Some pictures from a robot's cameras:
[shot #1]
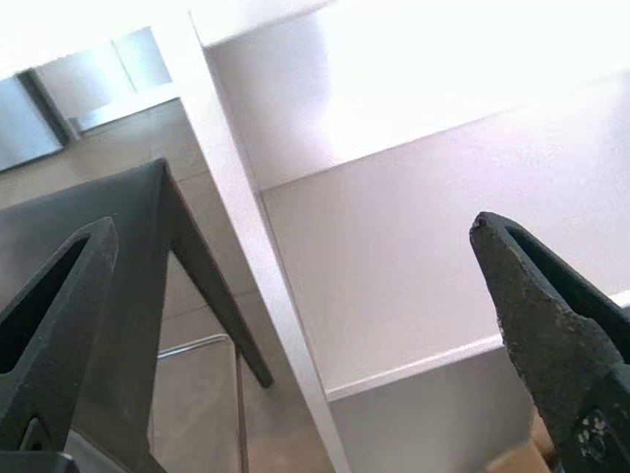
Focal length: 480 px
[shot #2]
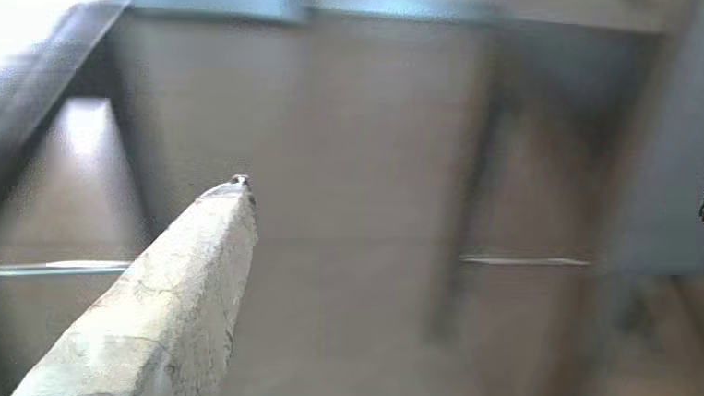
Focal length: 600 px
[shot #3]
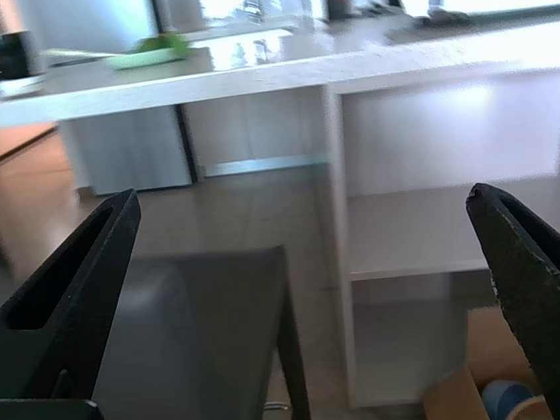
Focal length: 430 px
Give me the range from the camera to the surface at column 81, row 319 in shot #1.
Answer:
9.1 centimeters
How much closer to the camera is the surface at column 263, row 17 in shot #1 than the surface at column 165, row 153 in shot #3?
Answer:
217.0 centimeters
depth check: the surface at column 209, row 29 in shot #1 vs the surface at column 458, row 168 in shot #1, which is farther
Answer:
The surface at column 458, row 168 in shot #1
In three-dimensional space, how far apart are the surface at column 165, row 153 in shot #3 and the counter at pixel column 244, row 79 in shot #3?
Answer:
187.7 centimeters
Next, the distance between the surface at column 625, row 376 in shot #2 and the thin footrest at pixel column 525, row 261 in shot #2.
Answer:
30.1 centimeters
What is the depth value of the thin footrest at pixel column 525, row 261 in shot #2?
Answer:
117.3 centimeters
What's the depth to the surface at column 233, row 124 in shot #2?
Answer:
153.1 centimeters
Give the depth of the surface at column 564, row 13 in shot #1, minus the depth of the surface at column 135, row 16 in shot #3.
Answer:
-147.0 centimeters
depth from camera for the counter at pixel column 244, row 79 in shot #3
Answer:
59.7 centimeters
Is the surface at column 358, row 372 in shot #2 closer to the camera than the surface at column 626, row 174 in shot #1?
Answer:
No
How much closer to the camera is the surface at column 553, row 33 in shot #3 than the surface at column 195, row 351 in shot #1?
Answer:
46.4 centimeters
